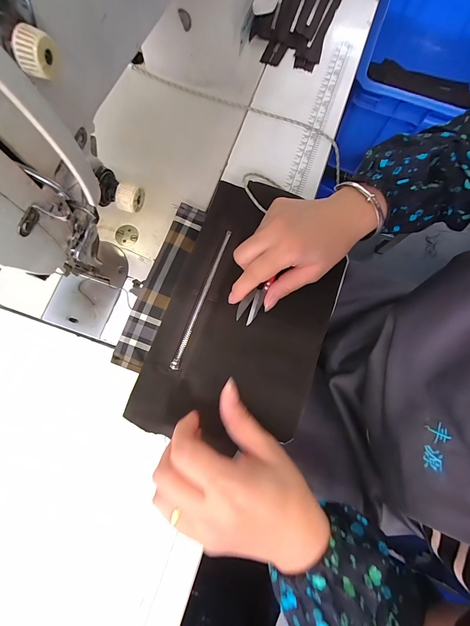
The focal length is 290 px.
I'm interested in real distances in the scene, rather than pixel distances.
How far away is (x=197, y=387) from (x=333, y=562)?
0.171 metres

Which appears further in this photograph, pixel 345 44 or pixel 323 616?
pixel 345 44

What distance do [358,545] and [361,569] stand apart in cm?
1.5

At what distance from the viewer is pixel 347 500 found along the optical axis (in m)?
0.390

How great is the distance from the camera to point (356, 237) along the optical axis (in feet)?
0.937

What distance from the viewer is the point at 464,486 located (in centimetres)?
21.6

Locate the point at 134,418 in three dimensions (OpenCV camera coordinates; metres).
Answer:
(-0.094, 0.099, 0.271)

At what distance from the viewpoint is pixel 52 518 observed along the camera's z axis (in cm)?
38.0

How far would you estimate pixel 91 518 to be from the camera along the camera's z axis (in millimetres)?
406

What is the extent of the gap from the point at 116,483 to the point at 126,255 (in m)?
0.355

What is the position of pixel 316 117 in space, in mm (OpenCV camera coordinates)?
(100, -243, 359)

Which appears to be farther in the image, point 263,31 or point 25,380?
point 25,380

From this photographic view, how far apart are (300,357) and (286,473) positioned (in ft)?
0.384

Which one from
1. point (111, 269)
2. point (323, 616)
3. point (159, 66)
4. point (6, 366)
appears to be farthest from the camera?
point (6, 366)

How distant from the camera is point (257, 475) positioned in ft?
0.671

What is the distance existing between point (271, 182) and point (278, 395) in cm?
23.8

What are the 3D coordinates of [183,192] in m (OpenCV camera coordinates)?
(-0.058, -0.135, 0.325)

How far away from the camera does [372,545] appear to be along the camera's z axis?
0.229m

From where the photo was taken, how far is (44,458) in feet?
1.343

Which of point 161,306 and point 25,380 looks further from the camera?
point 25,380

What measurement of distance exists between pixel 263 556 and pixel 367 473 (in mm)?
222

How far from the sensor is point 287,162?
345mm

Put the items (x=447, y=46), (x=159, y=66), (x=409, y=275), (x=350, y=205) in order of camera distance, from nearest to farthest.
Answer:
(x=350, y=205) < (x=159, y=66) < (x=409, y=275) < (x=447, y=46)
